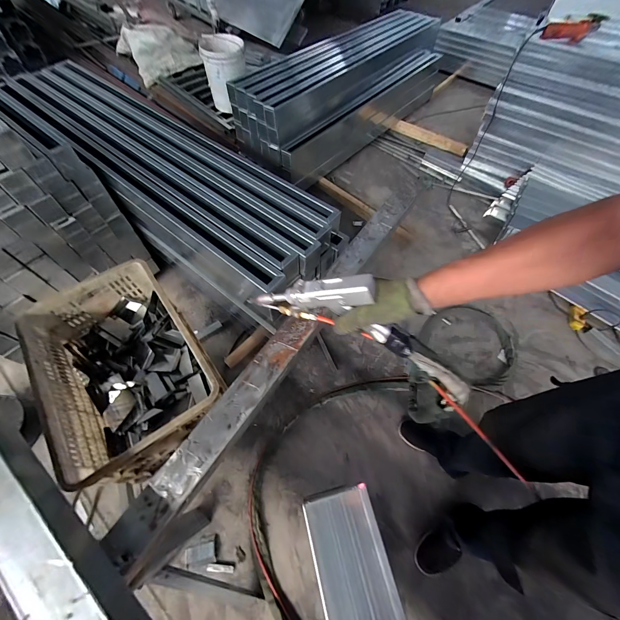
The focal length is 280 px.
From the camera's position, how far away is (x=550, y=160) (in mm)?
1639

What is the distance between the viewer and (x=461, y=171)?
2.032 m

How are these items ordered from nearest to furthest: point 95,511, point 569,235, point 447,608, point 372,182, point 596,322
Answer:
point 569,235 < point 447,608 < point 95,511 < point 596,322 < point 372,182

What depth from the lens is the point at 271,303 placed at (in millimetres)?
516

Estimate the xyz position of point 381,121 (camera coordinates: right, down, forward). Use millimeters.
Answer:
(565, -1485, 2199)

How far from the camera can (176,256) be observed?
1.248 metres

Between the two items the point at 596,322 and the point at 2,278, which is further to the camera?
the point at 596,322

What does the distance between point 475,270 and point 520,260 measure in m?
0.053

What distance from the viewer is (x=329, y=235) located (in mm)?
1022

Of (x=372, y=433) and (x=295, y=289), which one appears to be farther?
(x=372, y=433)

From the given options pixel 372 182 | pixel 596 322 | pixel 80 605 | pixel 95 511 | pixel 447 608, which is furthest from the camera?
pixel 372 182

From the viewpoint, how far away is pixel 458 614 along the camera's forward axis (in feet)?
3.011

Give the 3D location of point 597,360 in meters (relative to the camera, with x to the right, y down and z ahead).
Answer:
(1.410, 0.247, 1.369)

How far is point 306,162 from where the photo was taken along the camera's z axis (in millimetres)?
1948

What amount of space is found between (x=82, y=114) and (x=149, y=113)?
274 mm

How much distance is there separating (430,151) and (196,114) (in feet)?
5.956

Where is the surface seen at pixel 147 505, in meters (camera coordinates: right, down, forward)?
(-0.315, 0.380, 0.542)

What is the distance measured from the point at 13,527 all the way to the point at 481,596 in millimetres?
1307

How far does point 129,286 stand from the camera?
0.886 m

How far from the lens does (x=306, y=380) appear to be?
1326mm

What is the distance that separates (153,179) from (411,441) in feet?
4.640

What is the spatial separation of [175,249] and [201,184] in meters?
0.320

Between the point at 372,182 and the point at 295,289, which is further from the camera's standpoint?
the point at 372,182
